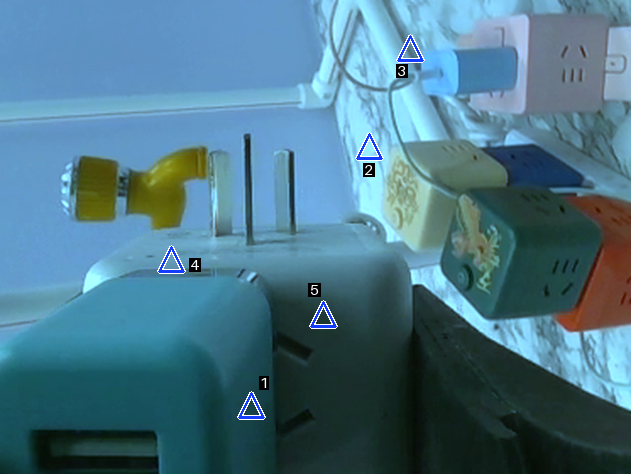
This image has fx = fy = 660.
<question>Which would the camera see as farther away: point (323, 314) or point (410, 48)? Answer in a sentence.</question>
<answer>The farther one is point (410, 48).</answer>
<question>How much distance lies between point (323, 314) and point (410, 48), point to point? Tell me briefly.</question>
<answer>Roughly 62.9 centimeters in a straight line.</answer>
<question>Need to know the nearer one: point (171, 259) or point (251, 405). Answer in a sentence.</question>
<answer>Point (251, 405) is in front.</answer>
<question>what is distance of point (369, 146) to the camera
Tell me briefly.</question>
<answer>Depth: 81.3 centimeters.</answer>
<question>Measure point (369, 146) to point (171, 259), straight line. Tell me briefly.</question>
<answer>approx 71.8 centimeters</answer>
